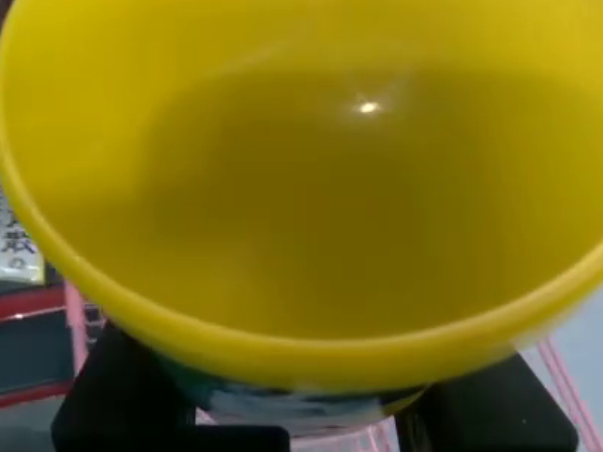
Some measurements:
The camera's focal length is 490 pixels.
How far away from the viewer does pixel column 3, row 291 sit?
~0.638 m

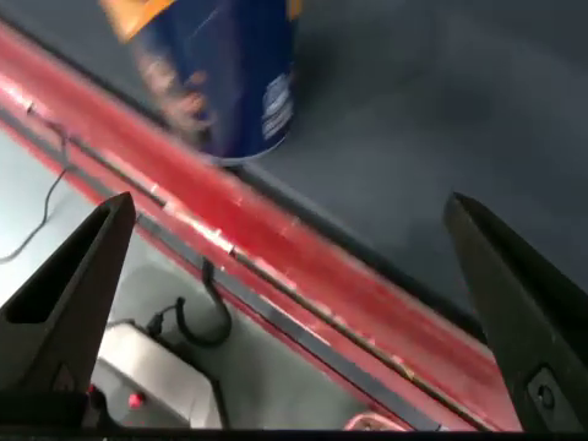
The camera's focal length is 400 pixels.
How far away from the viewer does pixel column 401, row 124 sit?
~0.197 m

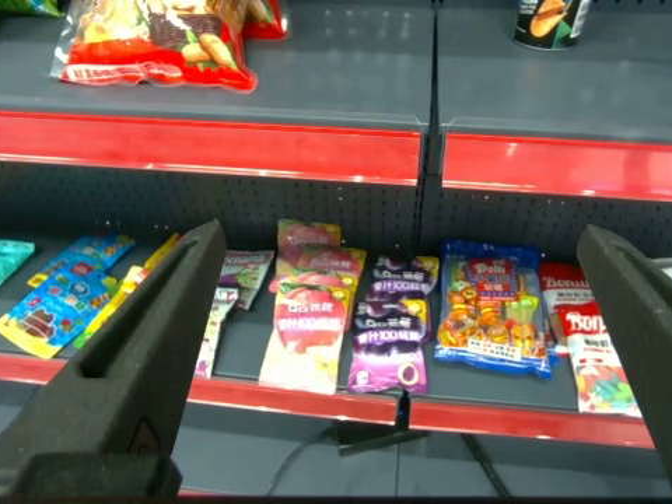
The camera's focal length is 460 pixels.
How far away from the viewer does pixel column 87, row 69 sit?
~0.421 m

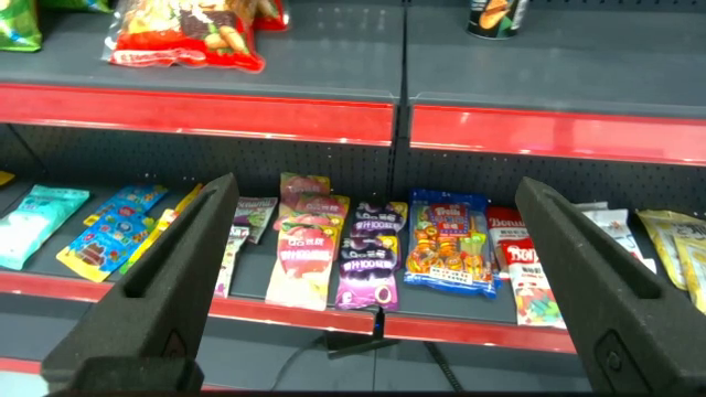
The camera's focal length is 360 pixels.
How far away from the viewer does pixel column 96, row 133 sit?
~0.789 m

